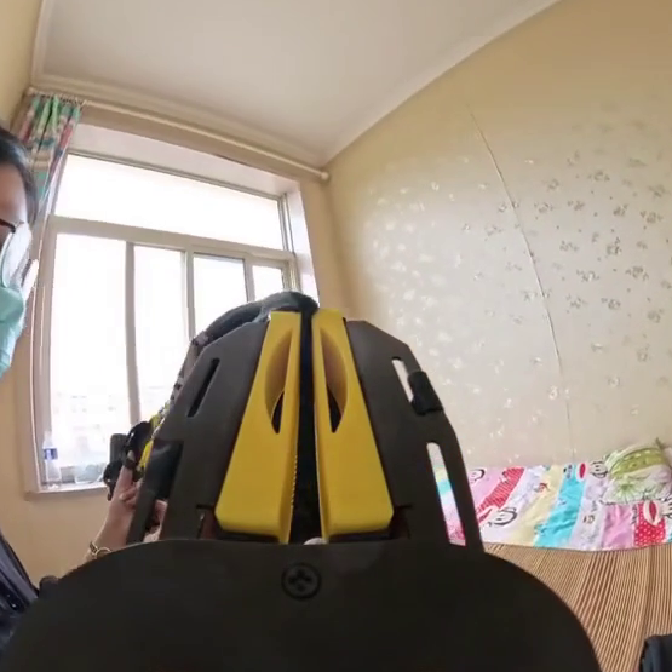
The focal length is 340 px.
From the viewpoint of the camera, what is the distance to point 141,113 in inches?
68.36

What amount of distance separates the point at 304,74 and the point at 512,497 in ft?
9.204

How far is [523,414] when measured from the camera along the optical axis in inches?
68.04

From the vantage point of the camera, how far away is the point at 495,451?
6.013 ft

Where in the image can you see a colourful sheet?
(591,503)

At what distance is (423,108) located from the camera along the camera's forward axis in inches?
82.48

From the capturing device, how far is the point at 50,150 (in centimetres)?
123.9

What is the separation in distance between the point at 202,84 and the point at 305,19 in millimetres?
832

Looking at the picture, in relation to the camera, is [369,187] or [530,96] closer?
[530,96]

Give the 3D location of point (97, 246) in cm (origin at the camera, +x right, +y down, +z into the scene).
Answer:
(-143.9, -53.5, 170.1)

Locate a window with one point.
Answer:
(142, 333)

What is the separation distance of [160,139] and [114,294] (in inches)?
43.27

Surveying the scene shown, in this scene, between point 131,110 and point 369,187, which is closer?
point 131,110

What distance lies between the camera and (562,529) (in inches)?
38.32

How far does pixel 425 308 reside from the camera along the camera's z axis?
219.3cm

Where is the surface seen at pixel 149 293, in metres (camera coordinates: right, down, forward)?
(-1.145, -0.254, 1.888)

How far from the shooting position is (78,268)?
159.2cm

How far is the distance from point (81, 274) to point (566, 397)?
9.028ft
